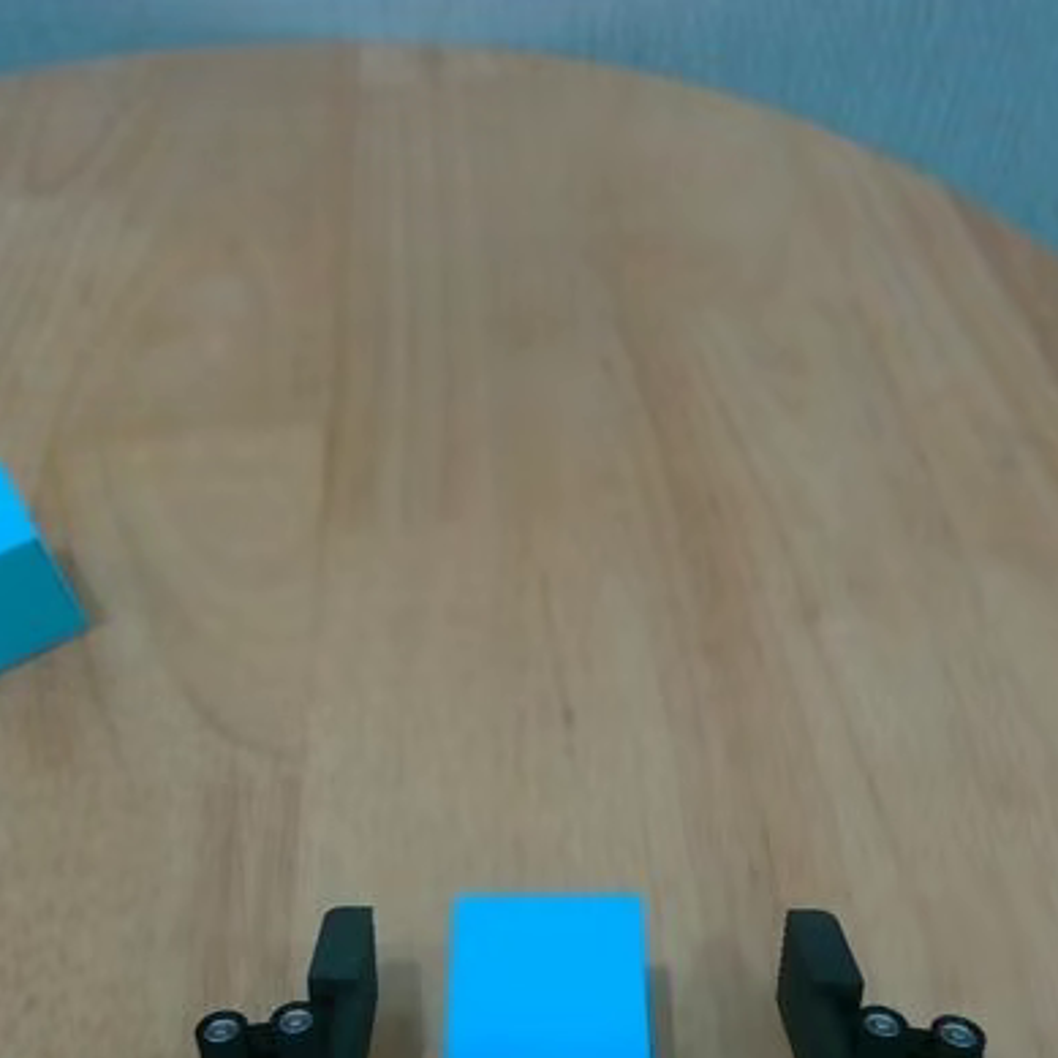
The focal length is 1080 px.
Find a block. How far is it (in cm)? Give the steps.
Pixel: (550, 1010)
Edge pixels: (444, 1017), (654, 1017)
Size in the image = 654 - 444 = 210 px
True size ≈ 3.0 cm
Depth = focal length · true size / size in the image = 1080 · 3.0 / 210 = 15.4 cm
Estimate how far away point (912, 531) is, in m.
0.25
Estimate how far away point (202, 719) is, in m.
0.23
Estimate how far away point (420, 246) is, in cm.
33.2
